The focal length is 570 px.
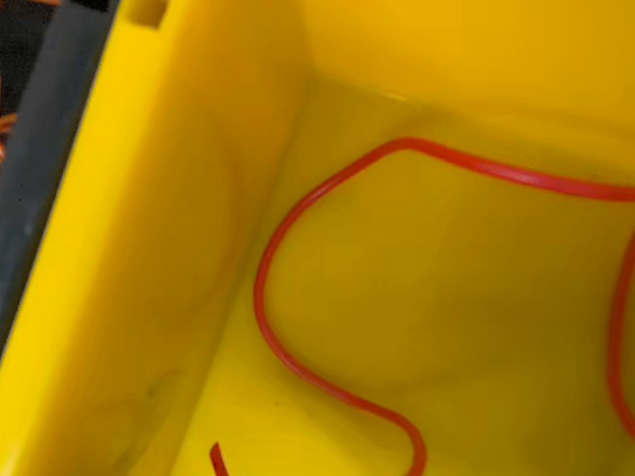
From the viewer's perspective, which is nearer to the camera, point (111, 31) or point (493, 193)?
point (111, 31)

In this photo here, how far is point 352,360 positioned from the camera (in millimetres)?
146

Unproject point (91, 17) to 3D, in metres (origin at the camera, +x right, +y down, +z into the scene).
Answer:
(-0.033, -0.029, 0.081)

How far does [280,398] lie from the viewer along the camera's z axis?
0.479ft

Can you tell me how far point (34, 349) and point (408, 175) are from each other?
3.97 inches

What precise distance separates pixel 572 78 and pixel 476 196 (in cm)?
4.0

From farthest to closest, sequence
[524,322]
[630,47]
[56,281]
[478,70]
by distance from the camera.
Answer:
[524,322]
[478,70]
[630,47]
[56,281]

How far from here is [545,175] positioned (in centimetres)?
14.6

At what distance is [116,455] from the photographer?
102 mm

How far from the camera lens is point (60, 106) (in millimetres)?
80

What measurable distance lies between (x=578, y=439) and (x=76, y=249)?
4.77 inches

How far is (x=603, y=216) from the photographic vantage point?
0.144 meters

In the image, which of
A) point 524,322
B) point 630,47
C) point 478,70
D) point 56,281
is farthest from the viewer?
point 524,322

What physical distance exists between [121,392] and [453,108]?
0.323 feet

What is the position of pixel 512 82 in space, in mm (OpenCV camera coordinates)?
(37, -28, 122)

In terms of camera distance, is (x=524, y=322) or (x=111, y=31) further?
(x=524, y=322)

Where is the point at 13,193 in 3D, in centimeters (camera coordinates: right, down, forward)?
(-4.5, -0.6, 7.9)

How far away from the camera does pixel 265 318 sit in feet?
0.485

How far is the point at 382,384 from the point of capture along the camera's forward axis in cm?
14.4

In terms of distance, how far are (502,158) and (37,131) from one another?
0.353 feet

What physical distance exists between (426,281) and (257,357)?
0.047 meters

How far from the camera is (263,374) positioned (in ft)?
0.482
